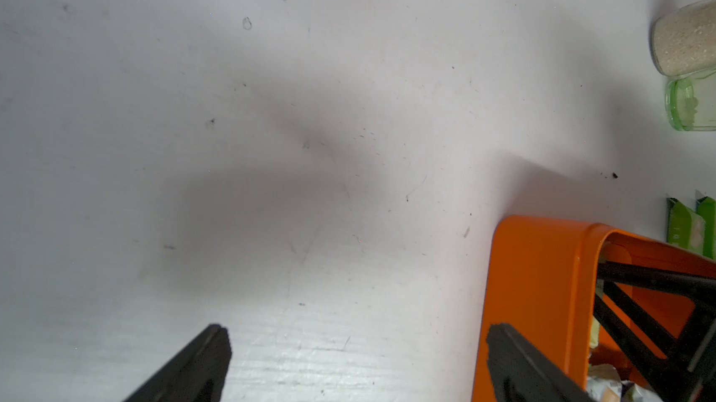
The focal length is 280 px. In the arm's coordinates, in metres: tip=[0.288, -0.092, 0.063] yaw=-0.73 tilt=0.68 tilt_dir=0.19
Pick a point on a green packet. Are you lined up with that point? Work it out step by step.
Green packet: pixel (684, 221)
Spot straight below the gripper: (315, 288)
Gap right in the picture ≈ 0.389 m
Gap up in the picture ≈ 0.015 m
Picture right, in the arm's axes = (cos(yaw), sin(yaw)) = (cos(-0.73), sin(-0.73)) = (0.745, -0.667)
Picture up, in the arm's axes = (-sin(yaw), cos(yaw)) = (0.667, 0.745)
Move = gap right · picture right + gap up · picture up = 0.389 · (0.745, -0.667) + 0.015 · (0.667, 0.745) = (0.300, -0.248) m
New position = tip + move = (0.288, -0.092) + (0.300, -0.248) = (0.588, -0.340) m
Distance to move = √(0.300² + (-0.248)²) = 0.389 m
Lined up (within 0.02 m)? 0.389 ≥ 0.02, so no
